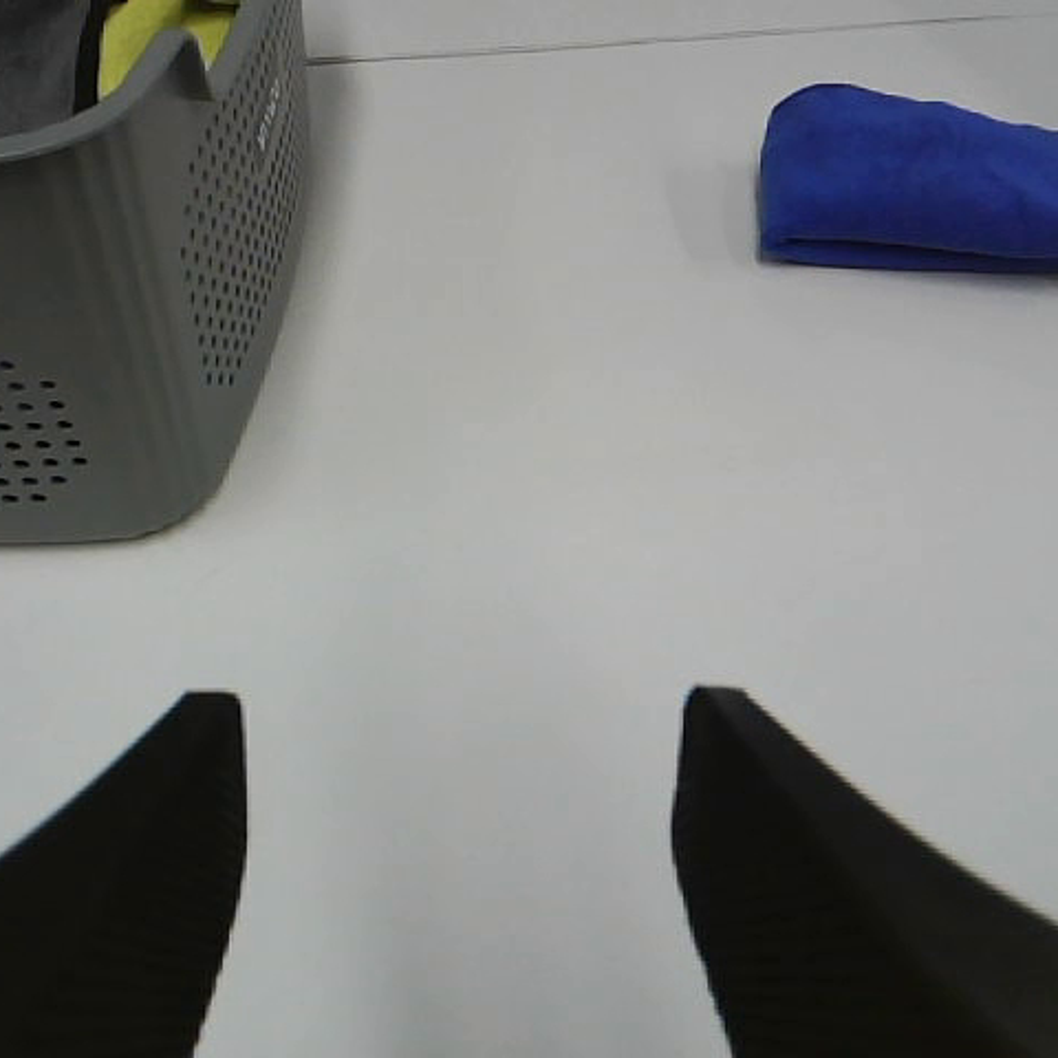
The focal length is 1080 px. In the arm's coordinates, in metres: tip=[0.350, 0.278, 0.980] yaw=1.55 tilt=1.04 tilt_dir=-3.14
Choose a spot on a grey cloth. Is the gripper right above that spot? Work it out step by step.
Grey cloth: at (1, 67)
Where the gripper would land: below the picture
Error right in the picture ≈ -0.189 m
Error up in the picture ≈ 0.360 m
Picture right, in the arm's axes = (cos(yaw), sin(yaw)) = (cos(1.55), sin(1.55)) = (0.021, 1.000)
Picture up, in the arm's axes = (-sin(yaw), cos(yaw)) = (-1.000, 0.021)
Move = error right × picture right + error up × picture up = -0.189 × (0.021, 1.000) + 0.360 × (-1.000, 0.021) = (-0.364, -0.181) m
Goal = tip + move = (0.350, 0.278) + (-0.364, -0.181) = (-0.014, 0.097) m
Distance to move = √((-0.364)² + (-0.181)²) = 0.407 m
Lined up (within 0.02 m)? 0.407 ≥ 0.02, so no
